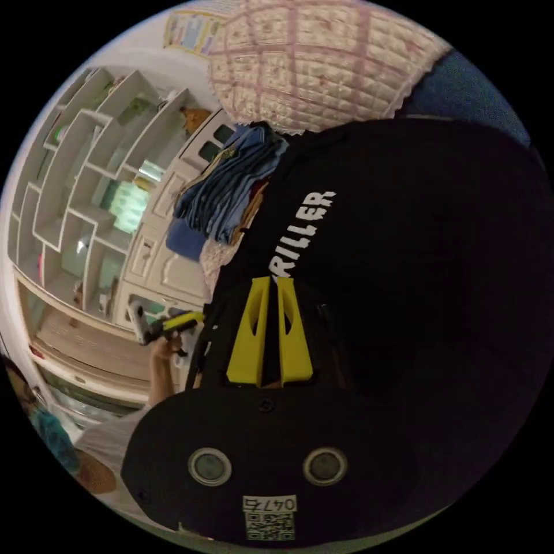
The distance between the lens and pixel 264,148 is 54.7 cm.
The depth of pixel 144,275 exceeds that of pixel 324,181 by 105.5 cm.
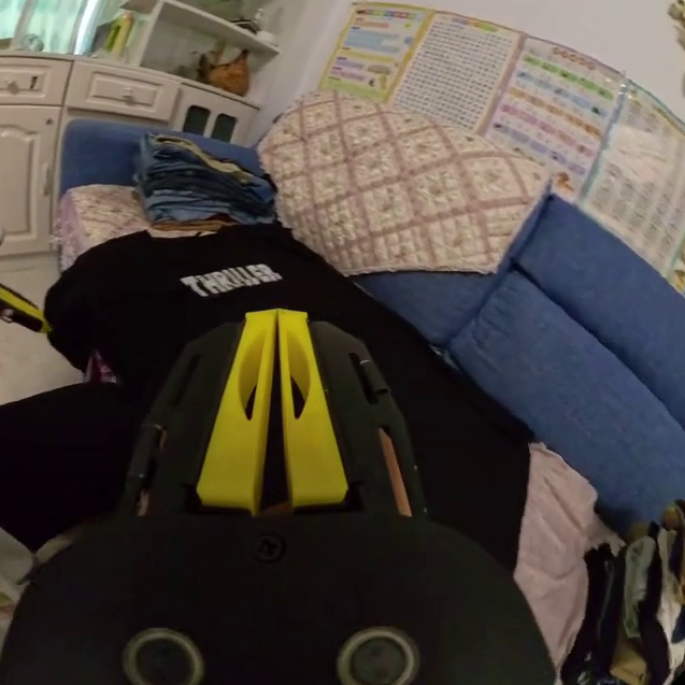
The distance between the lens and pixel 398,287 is 119.6 cm.
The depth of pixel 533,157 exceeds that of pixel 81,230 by 53.3 cm.
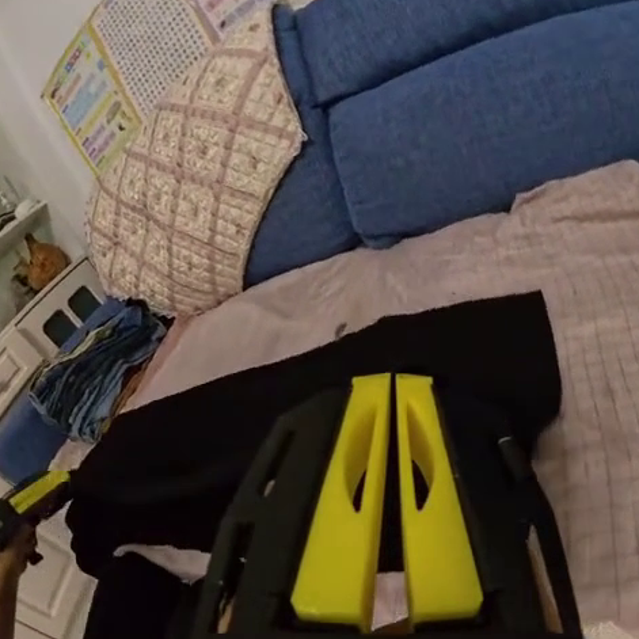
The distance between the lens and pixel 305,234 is 126.2 cm.
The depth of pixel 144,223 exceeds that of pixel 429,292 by 76.4 cm.
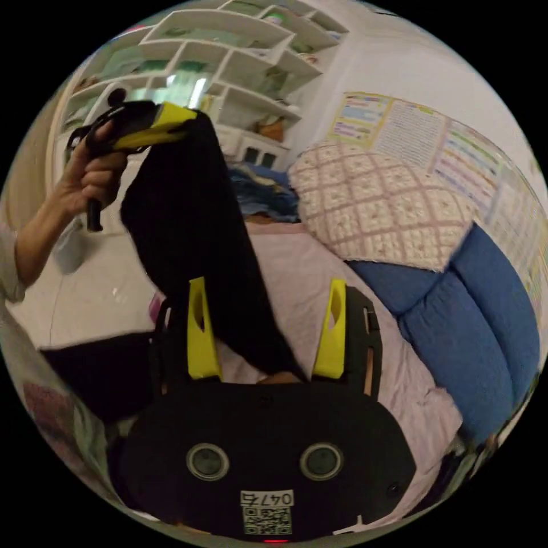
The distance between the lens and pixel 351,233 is 92.6 cm.
